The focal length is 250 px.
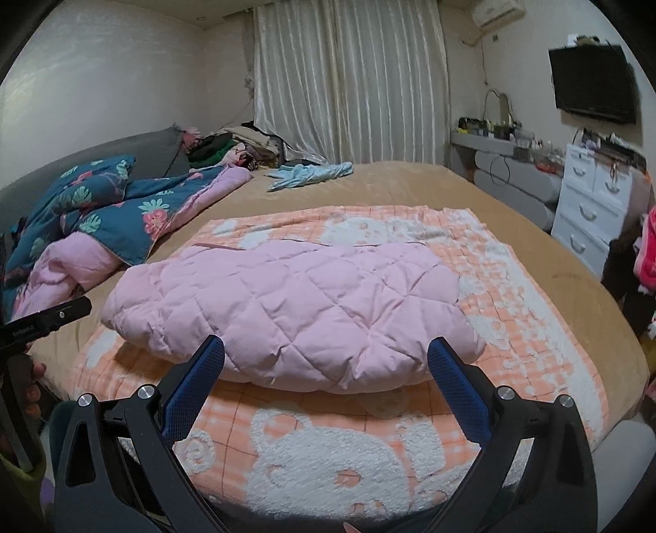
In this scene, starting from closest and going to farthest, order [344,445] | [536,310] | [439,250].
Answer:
[344,445] → [536,310] → [439,250]

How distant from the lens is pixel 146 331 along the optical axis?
28.1cm

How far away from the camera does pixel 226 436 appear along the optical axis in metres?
0.246

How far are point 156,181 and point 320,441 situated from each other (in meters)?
1.405

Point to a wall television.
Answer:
[595,82]

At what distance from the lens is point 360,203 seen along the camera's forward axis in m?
0.929

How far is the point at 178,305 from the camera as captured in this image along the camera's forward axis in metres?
0.304

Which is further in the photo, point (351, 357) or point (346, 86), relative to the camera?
point (346, 86)

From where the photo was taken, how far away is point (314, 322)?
28.3 cm

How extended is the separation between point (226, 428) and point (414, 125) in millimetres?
3064

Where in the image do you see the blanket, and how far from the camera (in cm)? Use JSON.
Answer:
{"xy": [328, 451], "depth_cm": 22.6}

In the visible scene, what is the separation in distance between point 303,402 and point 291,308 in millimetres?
120

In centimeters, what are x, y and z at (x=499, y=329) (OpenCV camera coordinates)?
(28.1, 9.9, 32.9)

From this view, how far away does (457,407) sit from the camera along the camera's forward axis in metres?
0.076

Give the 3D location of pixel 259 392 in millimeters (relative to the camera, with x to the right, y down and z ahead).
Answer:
(-87, 163, 293)

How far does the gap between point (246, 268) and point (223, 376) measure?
0.544 ft

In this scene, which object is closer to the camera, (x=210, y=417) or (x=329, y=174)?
(x=210, y=417)

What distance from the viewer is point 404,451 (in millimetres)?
211

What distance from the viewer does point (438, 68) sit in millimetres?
1971
